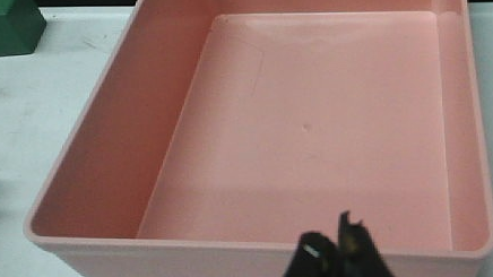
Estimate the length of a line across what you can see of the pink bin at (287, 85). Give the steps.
Actual size ~ 23.5 cm
Opposite edges: (83, 114), (479, 114)
Size in pixels = 479 - 83 = 396 px
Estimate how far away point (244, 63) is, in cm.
50.2
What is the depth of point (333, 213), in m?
0.39
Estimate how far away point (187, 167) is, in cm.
42.9
